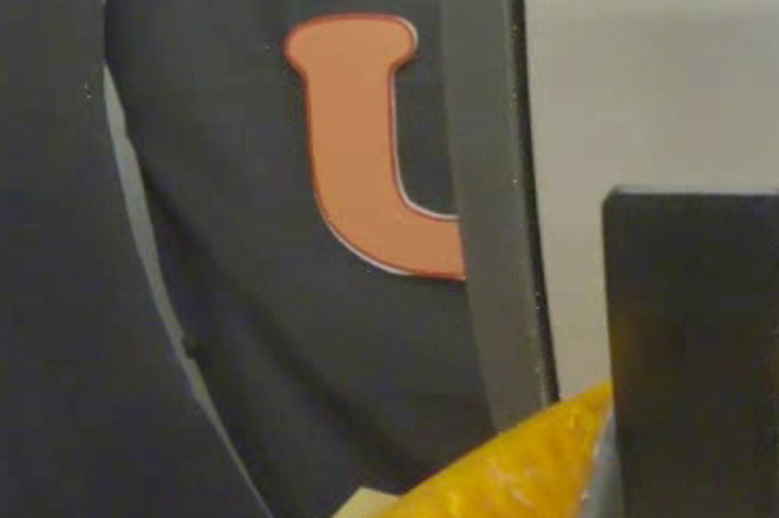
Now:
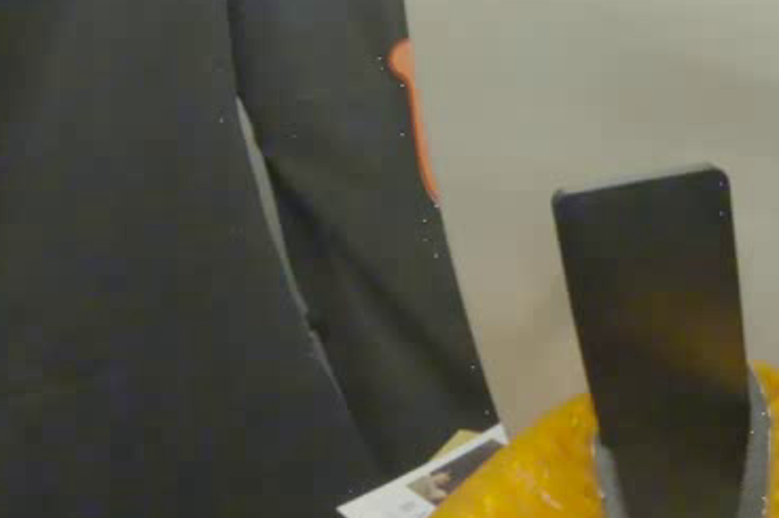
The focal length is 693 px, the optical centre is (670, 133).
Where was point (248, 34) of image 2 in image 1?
[130, 4]
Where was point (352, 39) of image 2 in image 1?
[244, 15]
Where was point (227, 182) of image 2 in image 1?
[94, 174]
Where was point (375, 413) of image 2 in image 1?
[264, 457]
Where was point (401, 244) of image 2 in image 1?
[279, 257]
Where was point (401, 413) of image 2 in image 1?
[292, 459]
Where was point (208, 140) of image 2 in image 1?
[76, 124]
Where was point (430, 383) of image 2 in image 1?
[324, 428]
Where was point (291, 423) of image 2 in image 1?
[161, 449]
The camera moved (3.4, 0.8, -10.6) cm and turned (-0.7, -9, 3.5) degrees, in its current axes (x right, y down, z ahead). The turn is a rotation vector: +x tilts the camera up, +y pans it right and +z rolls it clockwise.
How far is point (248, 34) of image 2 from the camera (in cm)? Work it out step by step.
Match in image 1: (130, 4)
Lens distortion: too large to triangulate
Depth by eye ≈ 85.0 cm
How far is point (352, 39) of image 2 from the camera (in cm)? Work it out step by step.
Match in image 1: (244, 15)
Lens distortion: too large to triangulate
Depth by eye ≈ 82.4 cm
